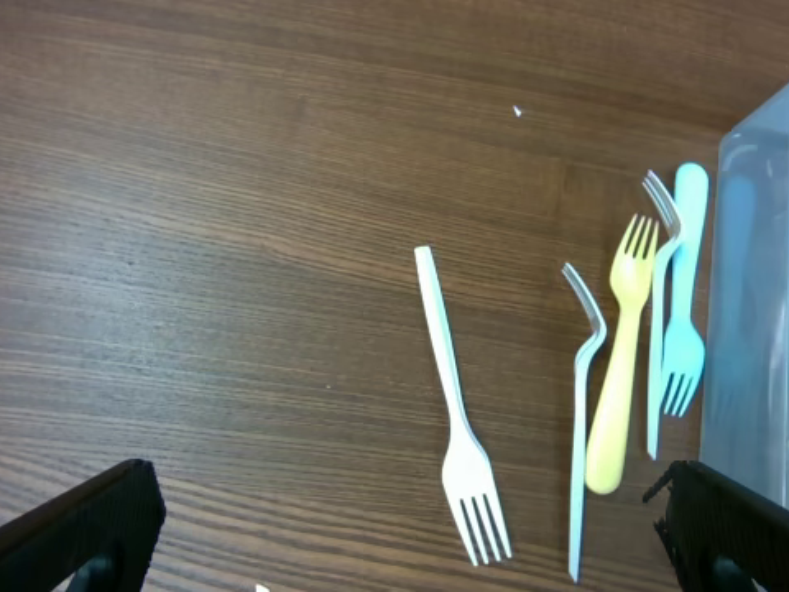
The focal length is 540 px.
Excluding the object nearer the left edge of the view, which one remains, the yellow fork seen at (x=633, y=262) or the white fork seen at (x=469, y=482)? The yellow fork.
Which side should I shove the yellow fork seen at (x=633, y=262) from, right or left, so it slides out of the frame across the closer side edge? Left.
